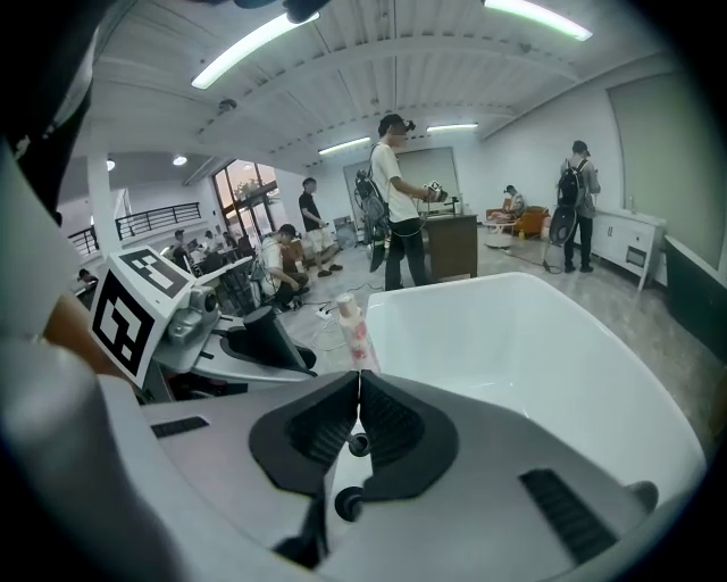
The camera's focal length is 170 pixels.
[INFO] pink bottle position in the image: [353, 330]
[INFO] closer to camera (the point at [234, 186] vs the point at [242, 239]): point at [242, 239]
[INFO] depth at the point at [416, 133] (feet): 12.1
